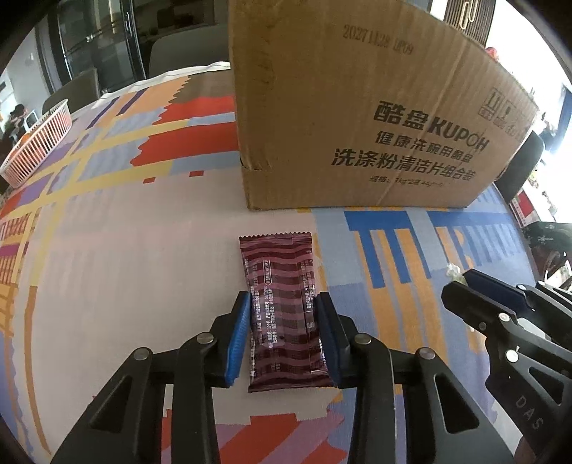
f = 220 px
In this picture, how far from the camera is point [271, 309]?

approximately 11.8 centimetres

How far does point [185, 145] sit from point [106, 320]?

approximately 18.7 centimetres

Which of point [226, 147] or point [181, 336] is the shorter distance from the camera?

point [181, 336]

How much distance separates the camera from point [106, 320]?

approximately 11.3 centimetres

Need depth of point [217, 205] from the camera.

approximately 16.4 centimetres

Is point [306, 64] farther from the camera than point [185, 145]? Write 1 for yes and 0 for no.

0

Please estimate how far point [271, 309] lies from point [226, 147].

approximately 16.4 centimetres

